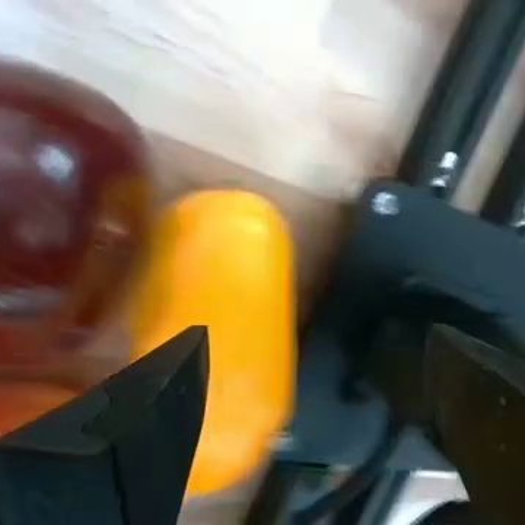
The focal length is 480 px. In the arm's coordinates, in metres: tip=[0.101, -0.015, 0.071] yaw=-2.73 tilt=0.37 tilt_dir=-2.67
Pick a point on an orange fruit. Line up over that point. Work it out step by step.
Orange fruit: pixel (219, 321)
Where the gripper would land: (251, 278)
Gap right in the picture ≈ -0.011 m
Gap up in the picture ≈ -0.013 m
Picture right, in the arm's axes = (cos(yaw), sin(yaw)) = (cos(-2.73), sin(-2.73)) = (-0.916, -0.400)
Picture up, in the arm's axes = (-sin(yaw), cos(yaw)) = (0.400, -0.916)
Move = gap right × picture right + gap up × picture up = -0.011 × (-0.916, -0.400) + (-0.013) × (0.400, -0.916) = (0.005, 0.016) m
Target = tip + move = (0.101, -0.015) + (0.005, 0.016) = (0.106, 0.001) m
Distance to move = √(0.005² + 0.016²) = 0.017 m
Lined up already (within 0.02 m)? 0.017 < 0.02, so yes
